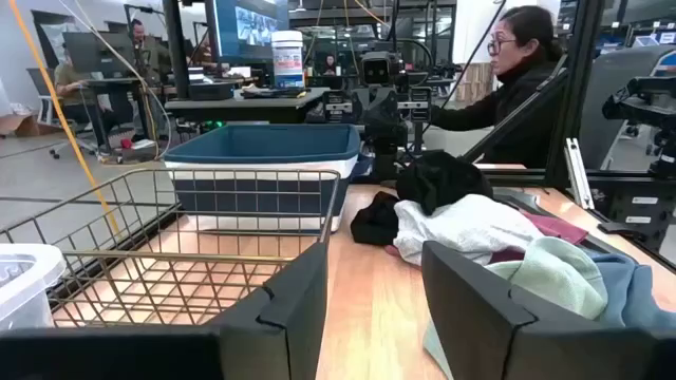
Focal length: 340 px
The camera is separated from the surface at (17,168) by 3768 millimeters.
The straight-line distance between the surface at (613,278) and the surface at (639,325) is 44 millimeters.
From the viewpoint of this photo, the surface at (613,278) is 325 millimeters away.
